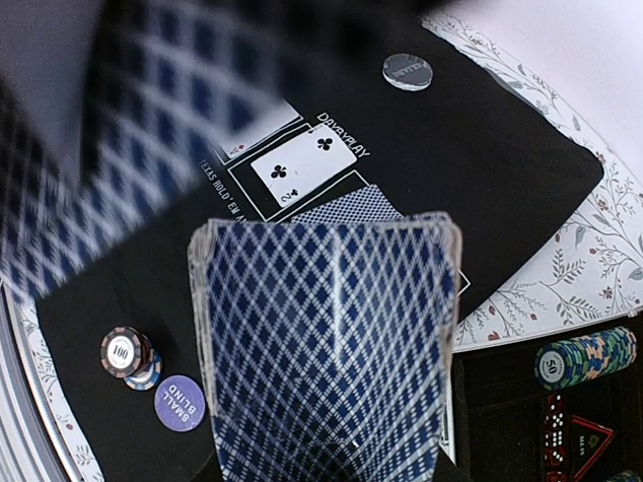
The actual distance between the surface at column 603, row 280 and the surface at column 495, row 14 is close to 38.0 centimeters.
Relative to the camera, the surface at column 583, row 406 sits at a depth of 22.0 centimeters.
The z-distance from the camera to the surface at column 495, row 14 is 37.7 centimeters.
